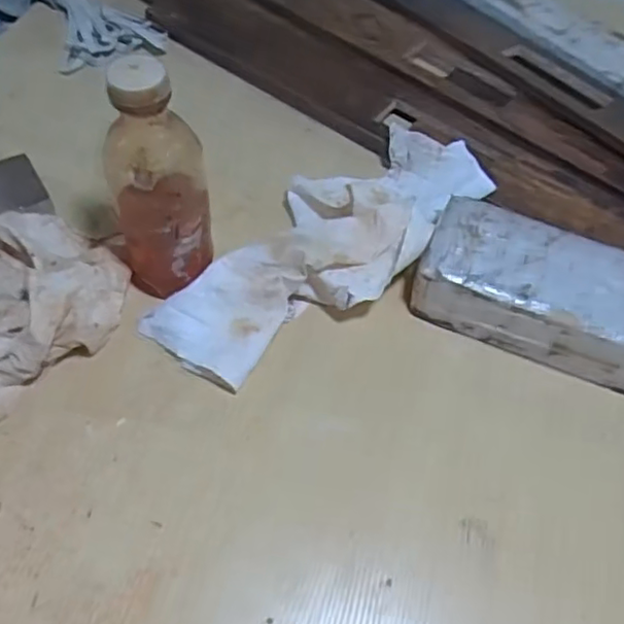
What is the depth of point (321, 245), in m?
0.564
